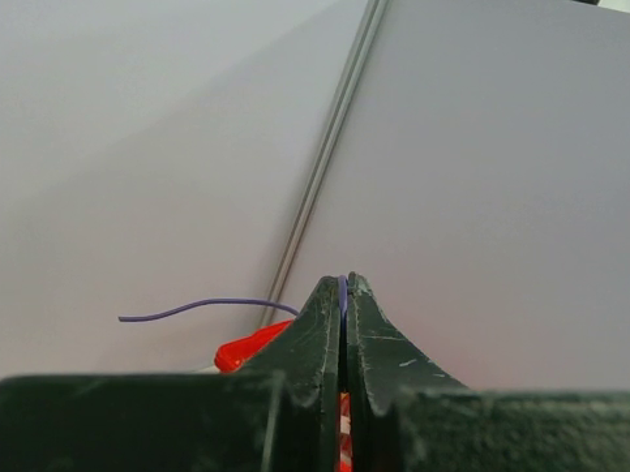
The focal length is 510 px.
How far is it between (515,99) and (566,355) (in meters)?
0.45

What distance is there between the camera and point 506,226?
88.4 centimetres

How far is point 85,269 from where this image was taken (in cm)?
82.9

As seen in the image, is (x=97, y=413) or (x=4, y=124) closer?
(x=97, y=413)

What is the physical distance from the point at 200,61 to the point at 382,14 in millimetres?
444

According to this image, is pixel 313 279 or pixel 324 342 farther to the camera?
pixel 313 279

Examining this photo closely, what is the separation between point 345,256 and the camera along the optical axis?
3.622 ft

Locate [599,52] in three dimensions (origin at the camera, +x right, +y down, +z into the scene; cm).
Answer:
(46.4, -29.9, 79.4)

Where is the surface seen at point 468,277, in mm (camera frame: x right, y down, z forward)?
(284, 75, 928)

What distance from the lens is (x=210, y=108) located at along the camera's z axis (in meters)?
0.86

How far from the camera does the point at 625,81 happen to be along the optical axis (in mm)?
771

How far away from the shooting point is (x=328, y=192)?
113.0cm

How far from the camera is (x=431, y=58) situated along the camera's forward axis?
982mm

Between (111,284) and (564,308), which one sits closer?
(564,308)

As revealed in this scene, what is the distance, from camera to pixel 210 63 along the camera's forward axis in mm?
818

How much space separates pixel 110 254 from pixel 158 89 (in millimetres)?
281

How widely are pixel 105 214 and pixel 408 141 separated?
1.880ft
